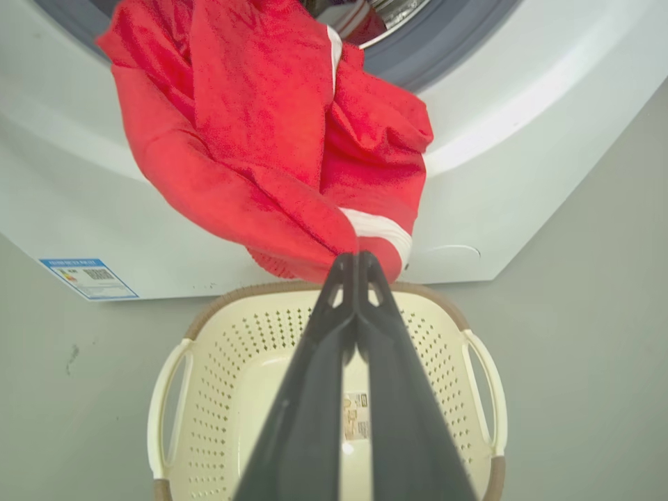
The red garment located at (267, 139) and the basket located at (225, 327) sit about 26.6cm from each other.
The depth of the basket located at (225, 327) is 40.8cm.
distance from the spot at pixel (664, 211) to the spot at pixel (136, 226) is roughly 99.2cm
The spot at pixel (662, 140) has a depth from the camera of 82.2cm.
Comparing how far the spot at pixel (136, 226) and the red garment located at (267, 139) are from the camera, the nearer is the red garment located at (267, 139).
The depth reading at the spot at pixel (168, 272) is 45.5cm.
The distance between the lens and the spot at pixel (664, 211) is 67.9cm.
